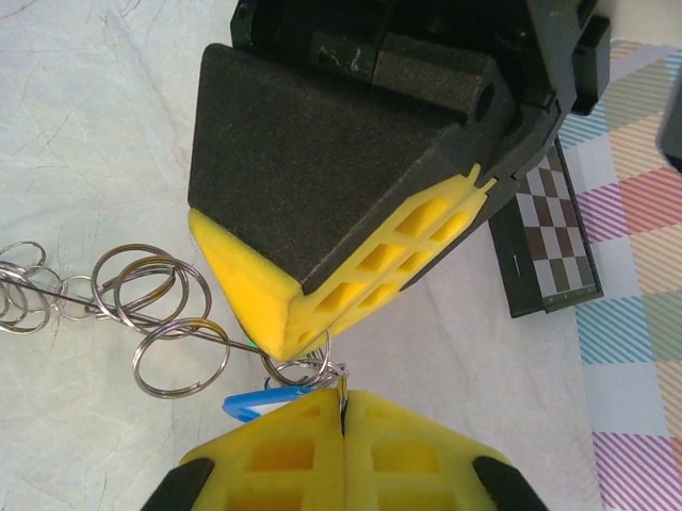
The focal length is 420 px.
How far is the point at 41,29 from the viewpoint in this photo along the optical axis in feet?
0.764

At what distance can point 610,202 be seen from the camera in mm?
616

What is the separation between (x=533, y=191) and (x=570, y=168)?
0.233m

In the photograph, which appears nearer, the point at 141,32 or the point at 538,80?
the point at 538,80

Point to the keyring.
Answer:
(160, 298)

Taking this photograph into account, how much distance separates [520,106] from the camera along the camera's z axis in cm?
7.5

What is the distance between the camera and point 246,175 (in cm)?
7.9

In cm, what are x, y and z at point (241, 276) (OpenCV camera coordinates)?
(-1.8, 0.4, 8.1)

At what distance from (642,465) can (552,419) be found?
0.138m

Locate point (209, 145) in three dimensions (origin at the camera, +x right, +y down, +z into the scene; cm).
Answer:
(-2.6, -2.3, 8.4)

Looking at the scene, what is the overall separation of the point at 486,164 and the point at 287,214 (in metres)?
0.038

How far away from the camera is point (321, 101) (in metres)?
0.069

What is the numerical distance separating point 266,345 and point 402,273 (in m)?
0.036

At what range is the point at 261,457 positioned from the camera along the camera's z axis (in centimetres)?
6.8

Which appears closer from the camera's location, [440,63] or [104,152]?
[440,63]

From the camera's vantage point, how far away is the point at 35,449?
7.42 inches

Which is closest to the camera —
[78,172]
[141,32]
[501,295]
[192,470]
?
[192,470]

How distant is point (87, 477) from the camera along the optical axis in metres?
0.198
